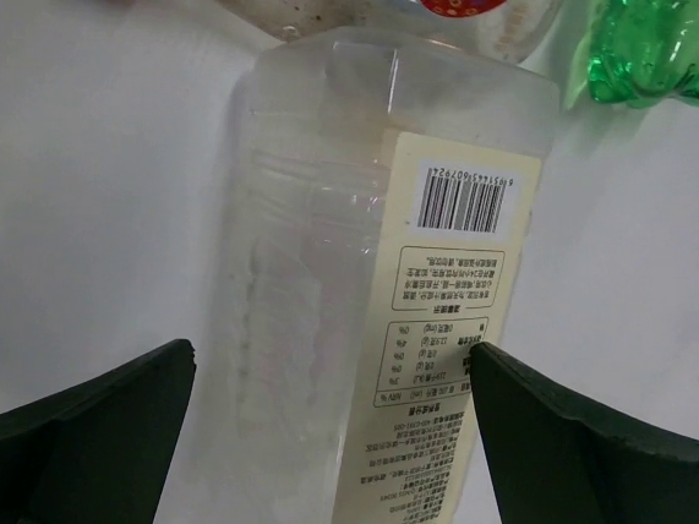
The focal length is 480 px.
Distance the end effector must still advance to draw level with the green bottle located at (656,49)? The green bottle located at (656,49) is 9.9 cm ahead.
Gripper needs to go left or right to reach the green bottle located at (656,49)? Right, that's it.
